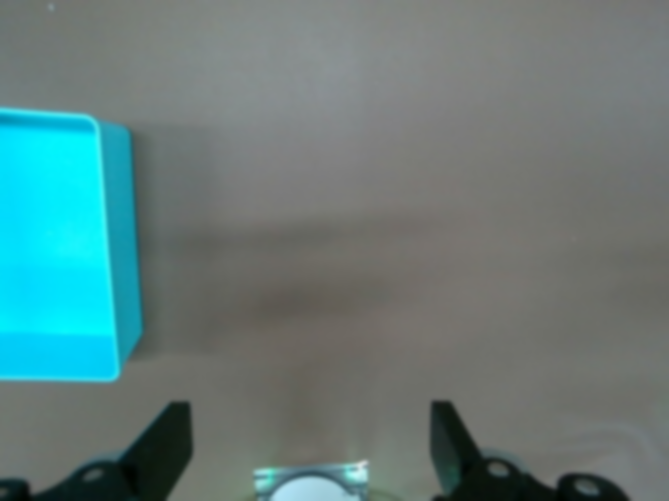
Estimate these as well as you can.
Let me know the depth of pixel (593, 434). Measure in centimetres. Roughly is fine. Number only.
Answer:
66
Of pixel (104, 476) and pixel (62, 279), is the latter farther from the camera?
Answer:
Yep
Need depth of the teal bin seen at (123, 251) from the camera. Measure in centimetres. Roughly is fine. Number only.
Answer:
46
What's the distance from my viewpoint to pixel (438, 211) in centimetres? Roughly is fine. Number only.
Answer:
52
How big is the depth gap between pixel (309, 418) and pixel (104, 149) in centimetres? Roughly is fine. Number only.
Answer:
21
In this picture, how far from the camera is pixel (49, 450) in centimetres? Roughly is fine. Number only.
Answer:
59
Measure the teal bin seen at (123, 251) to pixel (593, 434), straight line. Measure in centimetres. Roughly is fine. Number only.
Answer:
75
